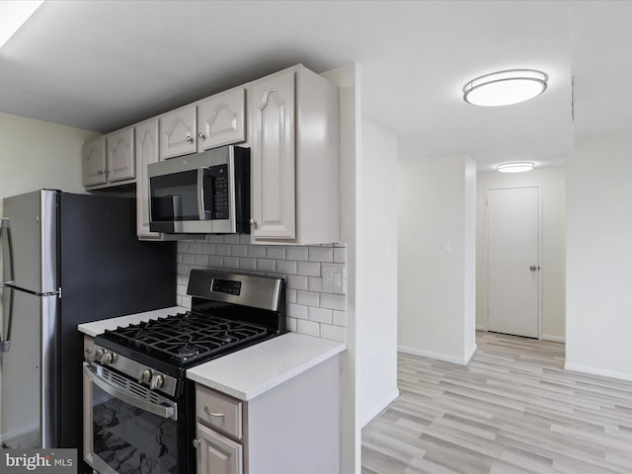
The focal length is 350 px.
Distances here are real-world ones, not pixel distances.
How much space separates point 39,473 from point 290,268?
1.88 metres

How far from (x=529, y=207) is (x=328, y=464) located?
4582 mm

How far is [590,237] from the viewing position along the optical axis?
3.52m

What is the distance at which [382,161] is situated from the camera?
9.41 feet

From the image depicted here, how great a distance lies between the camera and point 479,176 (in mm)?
5336

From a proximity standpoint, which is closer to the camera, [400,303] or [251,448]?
[251,448]

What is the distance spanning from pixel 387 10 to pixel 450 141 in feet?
7.13

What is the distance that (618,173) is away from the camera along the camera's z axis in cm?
338

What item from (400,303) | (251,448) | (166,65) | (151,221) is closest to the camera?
(251,448)

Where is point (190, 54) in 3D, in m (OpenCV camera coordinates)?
(-0.60, -0.86, 1.68)

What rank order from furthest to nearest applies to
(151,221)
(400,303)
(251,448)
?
1. (400,303)
2. (151,221)
3. (251,448)

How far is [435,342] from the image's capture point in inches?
159

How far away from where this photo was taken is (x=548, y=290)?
485 centimetres

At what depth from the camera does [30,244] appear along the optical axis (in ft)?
6.84

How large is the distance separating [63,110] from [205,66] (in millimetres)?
1272

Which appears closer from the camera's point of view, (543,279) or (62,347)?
(62,347)

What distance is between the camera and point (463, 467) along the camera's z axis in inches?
86.9

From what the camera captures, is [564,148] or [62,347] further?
[564,148]

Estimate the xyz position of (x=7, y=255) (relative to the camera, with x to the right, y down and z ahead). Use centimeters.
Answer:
(-204, 12, 234)

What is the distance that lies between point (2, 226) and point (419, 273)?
3778mm

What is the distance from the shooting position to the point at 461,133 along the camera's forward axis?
303 cm

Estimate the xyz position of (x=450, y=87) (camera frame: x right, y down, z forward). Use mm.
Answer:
(783, -869, 2059)

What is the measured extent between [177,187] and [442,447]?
2398 millimetres
